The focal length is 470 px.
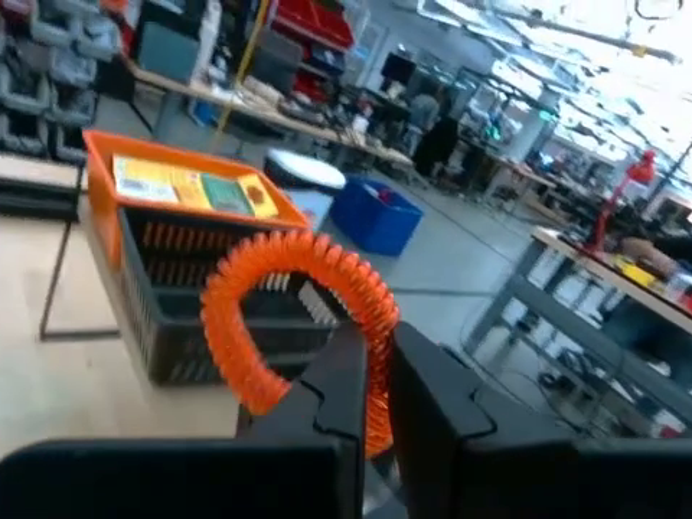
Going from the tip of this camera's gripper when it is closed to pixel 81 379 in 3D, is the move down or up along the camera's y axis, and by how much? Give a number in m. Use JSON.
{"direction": "down", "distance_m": 0.086}

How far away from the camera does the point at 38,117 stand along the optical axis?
2.022 metres

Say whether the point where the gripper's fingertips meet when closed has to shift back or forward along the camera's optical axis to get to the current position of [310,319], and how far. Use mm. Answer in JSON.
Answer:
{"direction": "forward", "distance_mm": 233}

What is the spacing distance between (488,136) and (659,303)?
123.56 inches

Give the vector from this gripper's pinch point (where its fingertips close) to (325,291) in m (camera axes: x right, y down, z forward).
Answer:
(-0.022, 0.004, 0.235)

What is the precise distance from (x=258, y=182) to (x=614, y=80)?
4675mm

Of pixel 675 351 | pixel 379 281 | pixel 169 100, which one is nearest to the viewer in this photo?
pixel 379 281

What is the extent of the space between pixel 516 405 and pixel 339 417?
0.026m

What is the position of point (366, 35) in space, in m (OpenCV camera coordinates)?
(0.205, -2.249, 4.724)

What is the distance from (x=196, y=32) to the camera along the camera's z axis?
2173mm

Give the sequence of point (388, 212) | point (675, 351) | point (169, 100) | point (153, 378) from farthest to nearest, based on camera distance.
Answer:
point (388, 212)
point (169, 100)
point (675, 351)
point (153, 378)

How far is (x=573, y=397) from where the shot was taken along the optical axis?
8.699ft

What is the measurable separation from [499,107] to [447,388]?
200.94 inches

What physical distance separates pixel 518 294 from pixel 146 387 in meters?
2.466

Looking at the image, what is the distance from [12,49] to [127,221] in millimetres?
2224

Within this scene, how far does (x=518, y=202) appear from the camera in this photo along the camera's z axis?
4744mm

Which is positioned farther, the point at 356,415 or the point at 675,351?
the point at 675,351

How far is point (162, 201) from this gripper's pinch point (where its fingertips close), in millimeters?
226

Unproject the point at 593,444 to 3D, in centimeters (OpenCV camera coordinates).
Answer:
(1.9, 1.4, 3.6)

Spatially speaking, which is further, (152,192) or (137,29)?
(137,29)

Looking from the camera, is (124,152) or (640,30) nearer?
(124,152)

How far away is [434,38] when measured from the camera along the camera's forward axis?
4.706 m

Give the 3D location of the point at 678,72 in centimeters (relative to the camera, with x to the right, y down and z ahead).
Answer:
(260.3, -146.6, 377.4)

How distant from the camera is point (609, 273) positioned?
2.112 metres

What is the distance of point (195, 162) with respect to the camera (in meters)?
0.391

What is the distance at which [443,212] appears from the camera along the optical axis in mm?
4736

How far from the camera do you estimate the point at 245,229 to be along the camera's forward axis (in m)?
0.328
